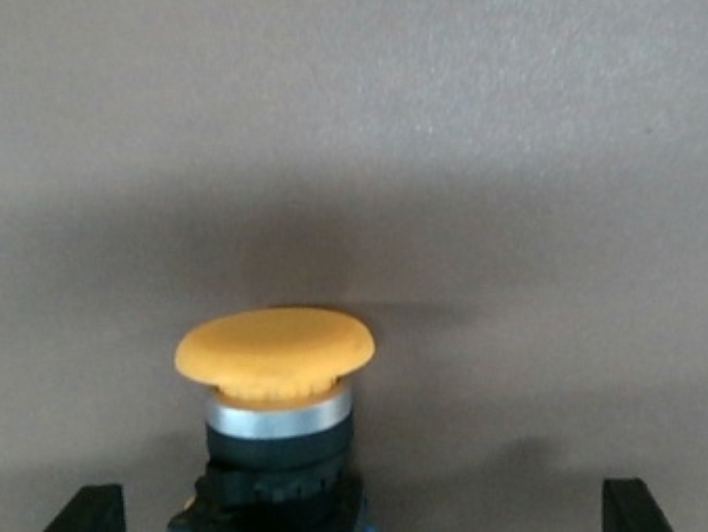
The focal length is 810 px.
Going straight from the yellow button @ column 277, row 352 to point column 237, row 449 covers 2.0 cm.
The camera is separated from the yellow button @ column 277, row 352 by 16.0 cm.
The scene depth at point column 93, row 373 is 18.9 cm.
